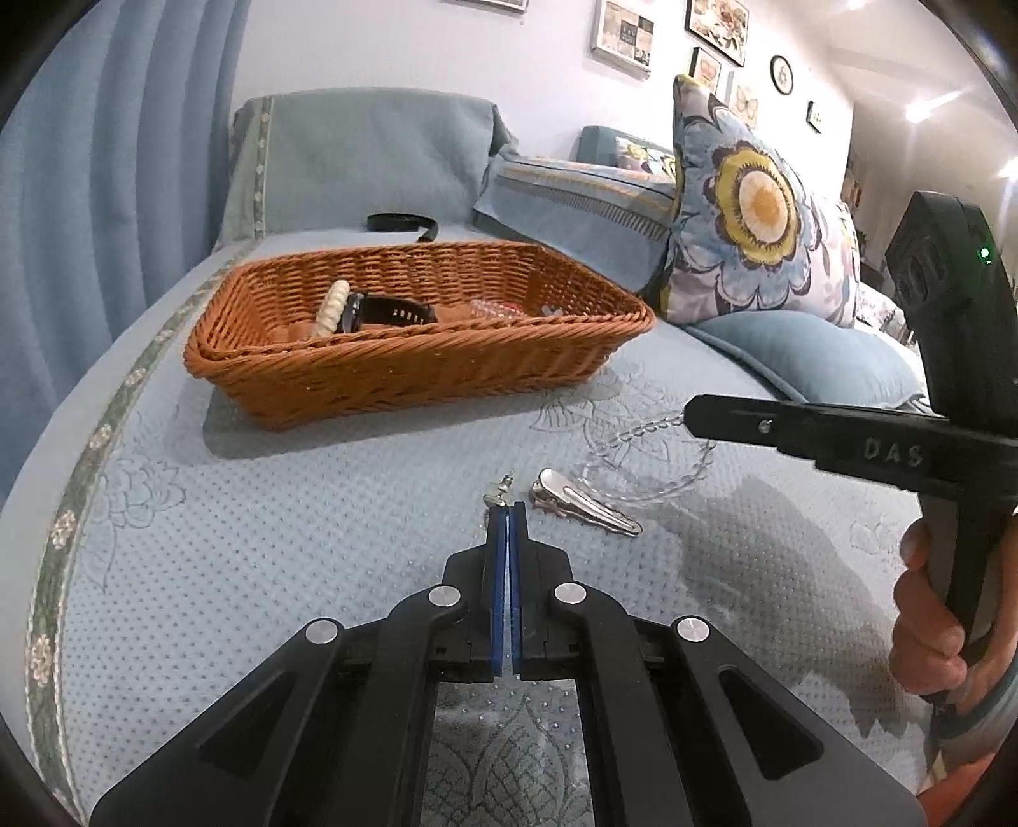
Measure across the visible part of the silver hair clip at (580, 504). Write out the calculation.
True size ≈ 5.8 cm
Edge pixels: (533, 482), (640, 533)
Apparent size = √((640 - 533)² + (533 - 482)²) = 119 px
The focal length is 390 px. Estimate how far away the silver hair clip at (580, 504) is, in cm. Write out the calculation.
Distance = focal length · true size / apparent size = 390 · 5.8 / 119 = 19.0 cm
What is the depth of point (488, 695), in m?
0.110
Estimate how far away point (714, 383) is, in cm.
35.1
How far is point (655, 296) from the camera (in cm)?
54.7
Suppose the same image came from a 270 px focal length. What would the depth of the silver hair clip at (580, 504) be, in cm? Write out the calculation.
Distance = focal length · true size / apparent size = 270 · 5.8 / 119 = 13.2 cm
